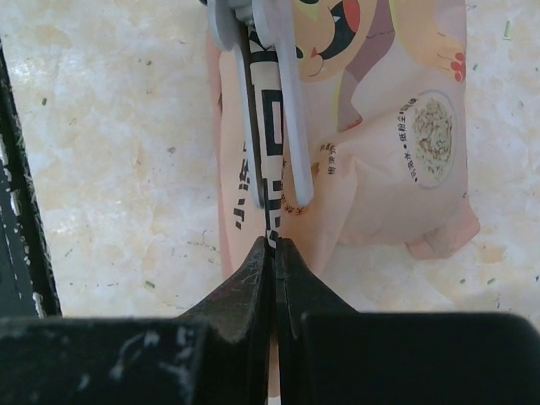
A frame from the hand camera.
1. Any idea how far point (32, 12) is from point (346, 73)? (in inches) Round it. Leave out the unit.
8
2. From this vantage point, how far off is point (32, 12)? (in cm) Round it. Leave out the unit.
25
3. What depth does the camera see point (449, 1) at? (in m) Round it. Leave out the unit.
0.20
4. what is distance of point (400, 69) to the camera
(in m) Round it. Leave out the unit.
0.19
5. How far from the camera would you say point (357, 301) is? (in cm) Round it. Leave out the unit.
25
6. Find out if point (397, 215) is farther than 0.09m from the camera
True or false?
True.
